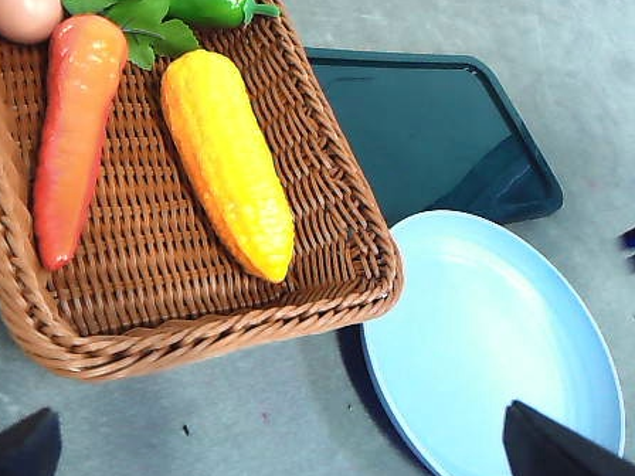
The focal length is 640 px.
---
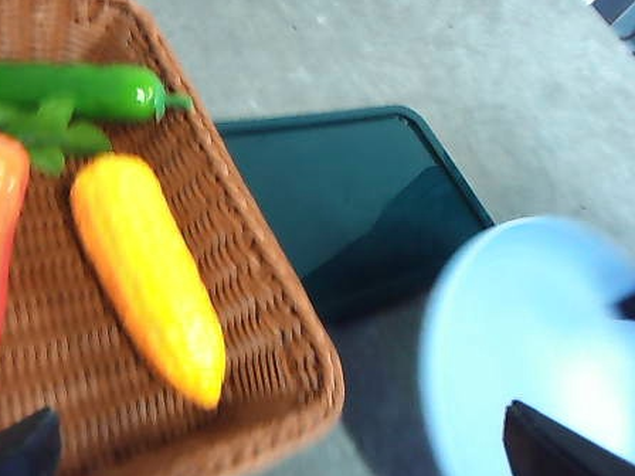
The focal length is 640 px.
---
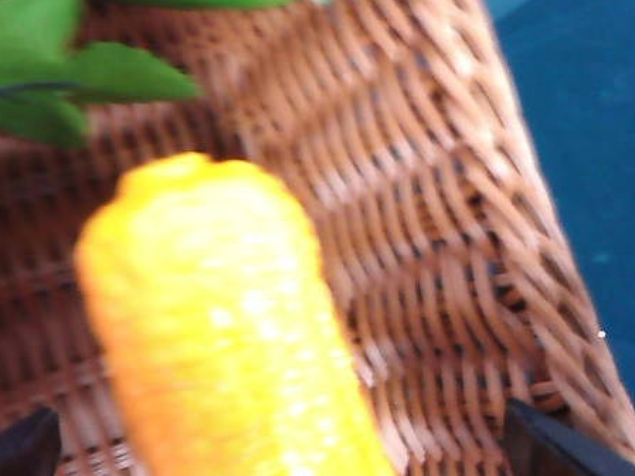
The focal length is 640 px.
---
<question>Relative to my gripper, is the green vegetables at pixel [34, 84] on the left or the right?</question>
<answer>Left.</answer>
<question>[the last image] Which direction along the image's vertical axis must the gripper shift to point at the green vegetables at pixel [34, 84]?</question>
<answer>Up.</answer>
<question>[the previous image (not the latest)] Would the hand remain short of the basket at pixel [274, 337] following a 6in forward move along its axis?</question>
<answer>Yes.</answer>
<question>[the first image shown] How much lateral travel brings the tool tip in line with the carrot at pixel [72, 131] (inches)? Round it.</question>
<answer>Left: 4in.</answer>
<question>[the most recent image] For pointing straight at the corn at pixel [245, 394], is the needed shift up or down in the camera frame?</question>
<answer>Up.</answer>
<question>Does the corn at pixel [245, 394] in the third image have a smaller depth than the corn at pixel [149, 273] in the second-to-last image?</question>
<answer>Yes.</answer>
